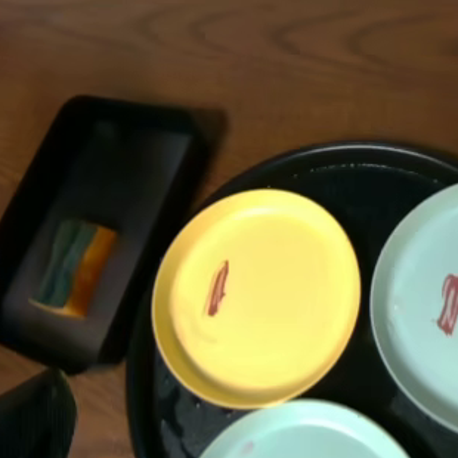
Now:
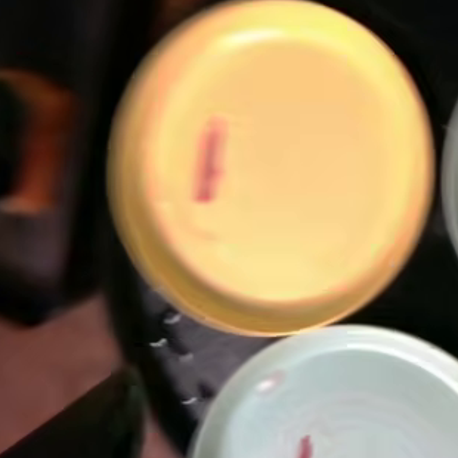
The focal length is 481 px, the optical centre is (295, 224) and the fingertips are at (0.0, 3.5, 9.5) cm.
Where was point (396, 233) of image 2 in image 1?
[339, 339]
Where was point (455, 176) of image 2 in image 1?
[377, 301]
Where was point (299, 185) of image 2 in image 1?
[276, 306]
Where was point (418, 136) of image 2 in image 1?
[355, 279]
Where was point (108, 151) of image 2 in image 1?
[151, 277]
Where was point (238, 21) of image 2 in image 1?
[251, 202]
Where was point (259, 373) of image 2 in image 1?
[234, 441]
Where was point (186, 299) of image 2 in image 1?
[188, 383]
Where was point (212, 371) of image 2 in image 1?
[198, 444]
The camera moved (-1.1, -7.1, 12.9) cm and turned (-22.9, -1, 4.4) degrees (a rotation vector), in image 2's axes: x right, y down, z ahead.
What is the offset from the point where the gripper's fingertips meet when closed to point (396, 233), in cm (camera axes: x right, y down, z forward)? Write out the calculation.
Same point in image 1: (339, 339)
Lens distortion: small
Corrected for the turn = (339, 339) rotated by (22.9, 1, -4.4) degrees = (348, 140)
Disparity in y = 140 - 233 = -93 px
Pixels from centre = 140 - 224 = -84 px
Depth = (focal length * move down - pixels from centre * move ahead) / disparity = (481 * (-7.1) - (-84) * 12.9) / (-93) = (-3415.1 - (-1083.6)) / (-93) = -2331.5 / (-93) = 25.1 cm
Right of the camera = (x - centre x) * depth / focal length = (396 - 295) * 25.1 / 481 = 5.3 cm
Down from the camera = (y - centre y) * depth / focal length = (233 - 224) * 25.1 / 481 = 0.5 cm
Offset = (right, down, depth) - fingertips = (5.3, 0.5, 25.1) - (0.0, 3.5, 9.5) = (5.3, -3.0, 15.6) cm
Between the fingers? no
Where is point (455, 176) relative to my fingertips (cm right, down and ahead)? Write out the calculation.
Same point in image 1: (377, 301)
Lens distortion: small
Corrected for the turn = (377, 301) rotated by (22.9, 1, -4.4) degrees = (386, 99)
Disparity in y = 99 - 176 = -77 px
Pixels from centre = 99 - 224 = -125 px
Depth = (focal length * move down - pixels from centre * move ahead) / disparity = (481 * (-7.1) - (-125) * 12.9) / (-77) = (-3415.1 - (-1612.5)) / (-77) = -1802.6 / (-77) = 23.4 cm
Right of the camera = (x - centre x) * depth / focal length = (455 - 295) * 23.4 / 481 = 7.8 cm
Down from the camera = (y - centre y) * depth / focal length = (176 - 224) * 23.4 / 481 = -2.3 cm
Offset = (right, down, depth) - fingertips = (7.8, -2.3, 23.4) - (0.0, 3.5, 9.5) = (7.8, -5.8, 13.9) cm
Between the fingers? no
